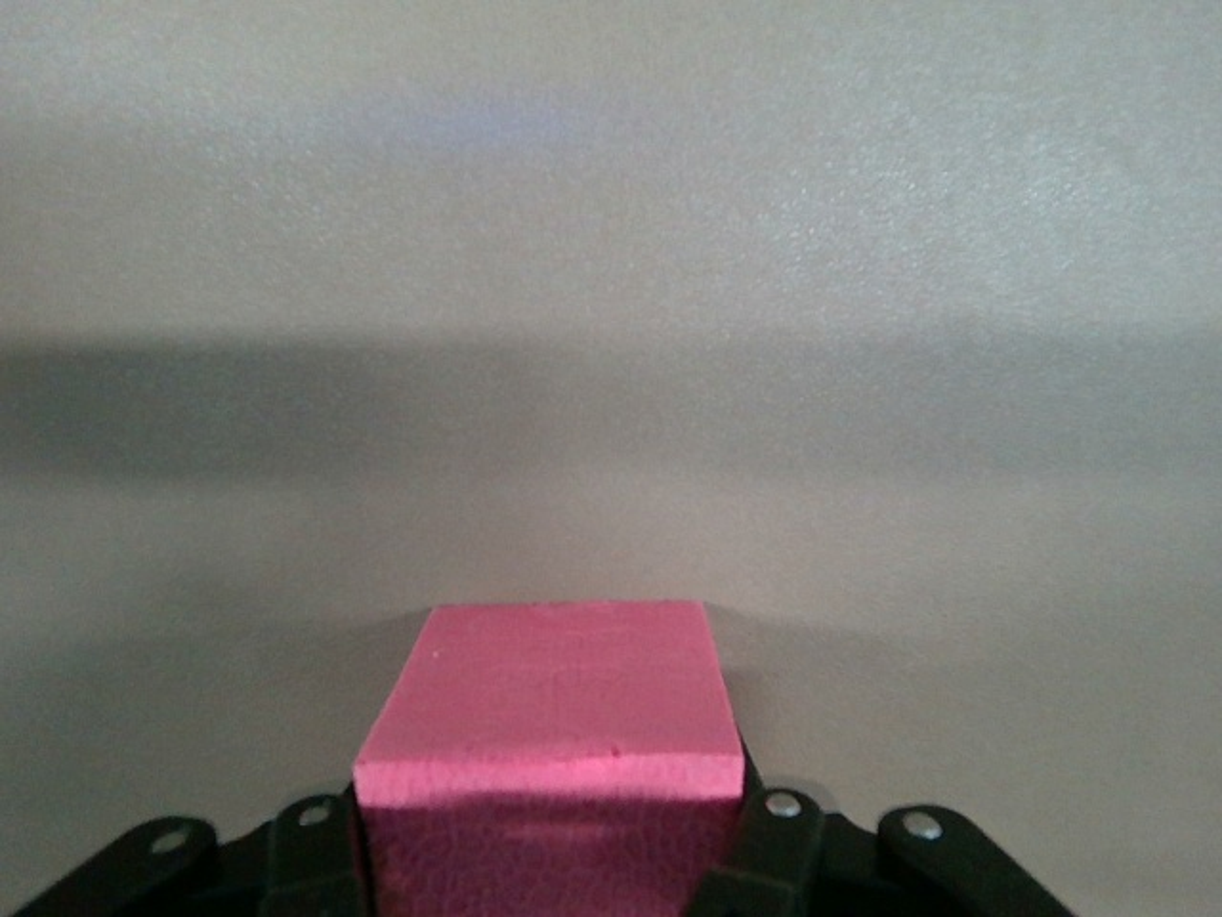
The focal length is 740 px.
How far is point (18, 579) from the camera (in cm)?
16.6
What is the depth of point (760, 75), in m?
0.143
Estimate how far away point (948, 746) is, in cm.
17.4
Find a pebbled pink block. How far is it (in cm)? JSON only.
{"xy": [548, 765], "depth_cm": 10.6}
